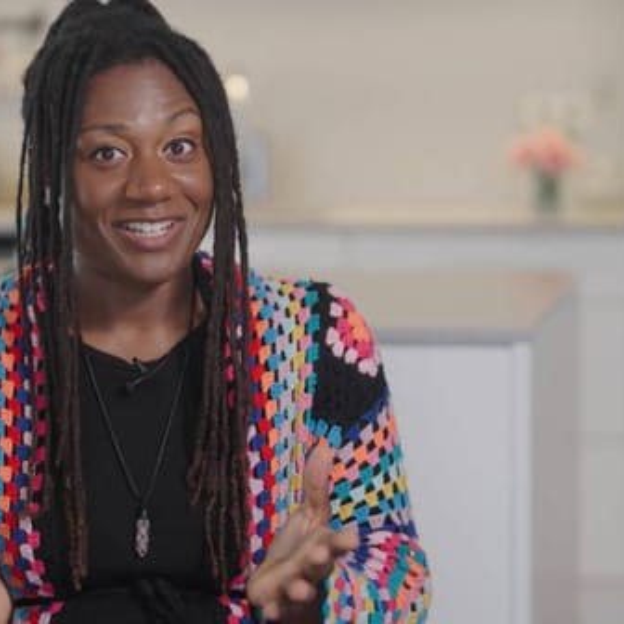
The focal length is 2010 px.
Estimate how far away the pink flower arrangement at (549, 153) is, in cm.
523.4
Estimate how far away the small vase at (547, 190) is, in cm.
525.0
